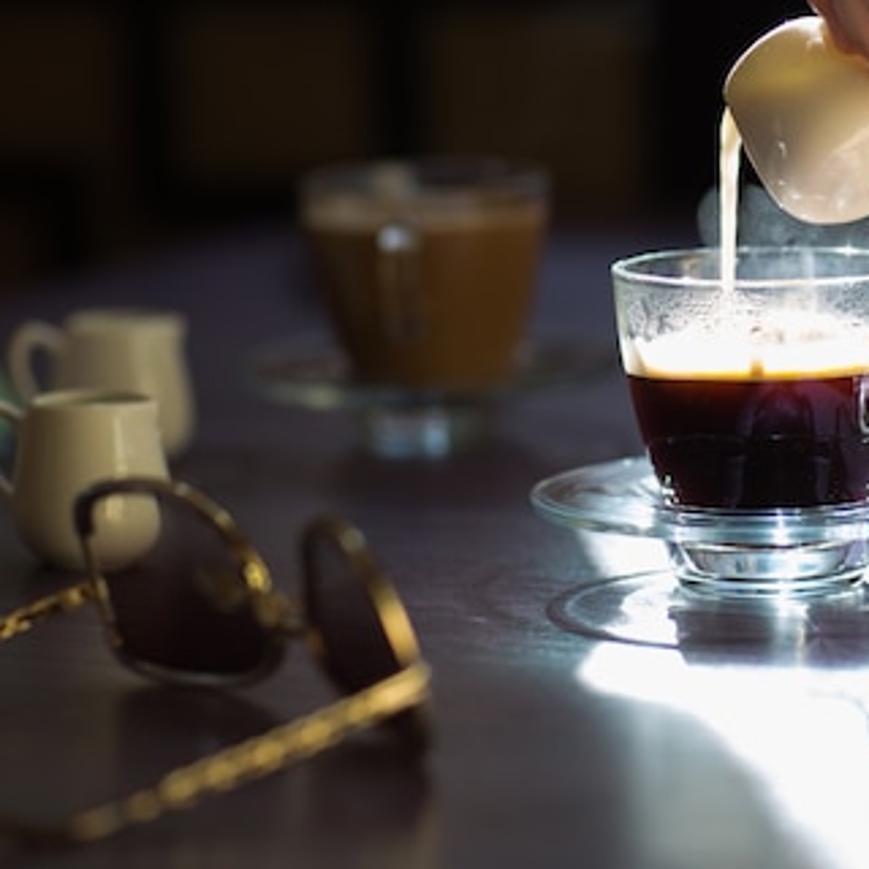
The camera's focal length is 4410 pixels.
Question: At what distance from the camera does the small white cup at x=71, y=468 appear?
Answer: Approximately 127.6 cm.

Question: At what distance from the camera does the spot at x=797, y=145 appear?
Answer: Approximately 122.8 cm.

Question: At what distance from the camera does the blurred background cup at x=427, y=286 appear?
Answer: Approximately 152.0 cm.

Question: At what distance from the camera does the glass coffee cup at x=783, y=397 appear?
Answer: Approximately 120.5 cm.

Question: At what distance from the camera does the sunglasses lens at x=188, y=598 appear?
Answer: Approximately 113.0 cm.

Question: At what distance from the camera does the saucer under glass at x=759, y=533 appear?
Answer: Approximately 121.0 cm.

